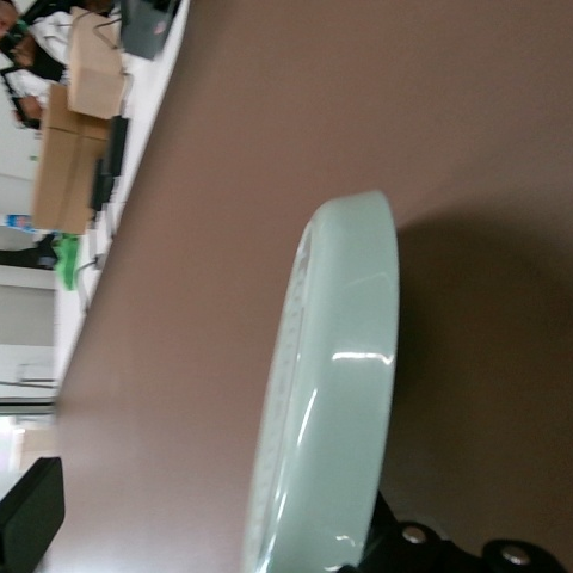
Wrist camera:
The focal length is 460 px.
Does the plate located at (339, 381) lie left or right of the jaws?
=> right
